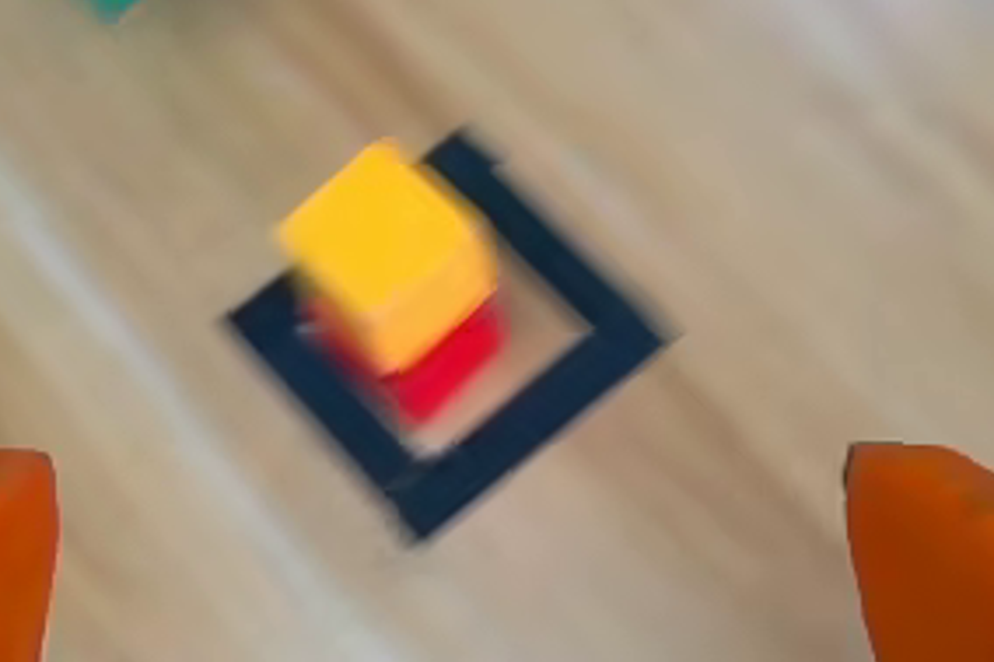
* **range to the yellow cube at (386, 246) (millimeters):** 354
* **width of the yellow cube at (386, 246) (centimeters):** 4.4
